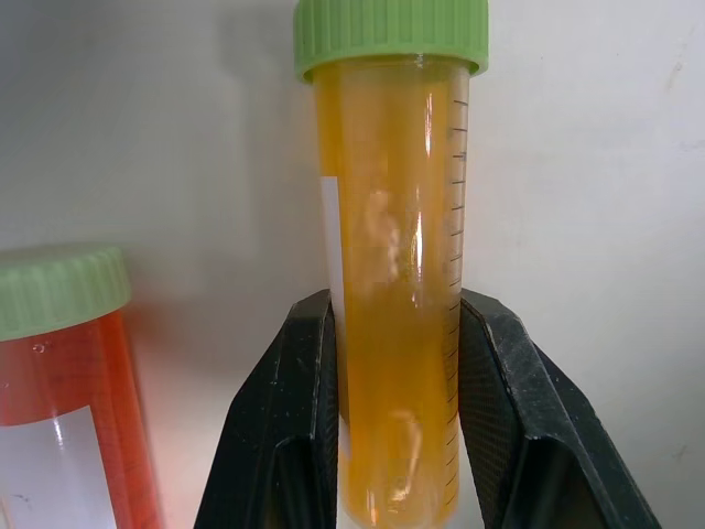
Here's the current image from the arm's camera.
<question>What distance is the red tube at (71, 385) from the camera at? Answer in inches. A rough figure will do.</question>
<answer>Close to 3 in.</answer>
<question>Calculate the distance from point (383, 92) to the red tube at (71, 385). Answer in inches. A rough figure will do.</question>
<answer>Roughly 3 in.</answer>
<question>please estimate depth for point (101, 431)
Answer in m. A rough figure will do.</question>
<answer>Depth: 0.09 m.</answer>
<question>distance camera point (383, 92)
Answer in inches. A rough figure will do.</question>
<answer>Point (383, 92) sits about 3 in away.</answer>
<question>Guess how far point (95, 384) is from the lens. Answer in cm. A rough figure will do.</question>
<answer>It's 9 cm away.</answer>
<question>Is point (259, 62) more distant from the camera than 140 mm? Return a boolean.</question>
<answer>False</answer>
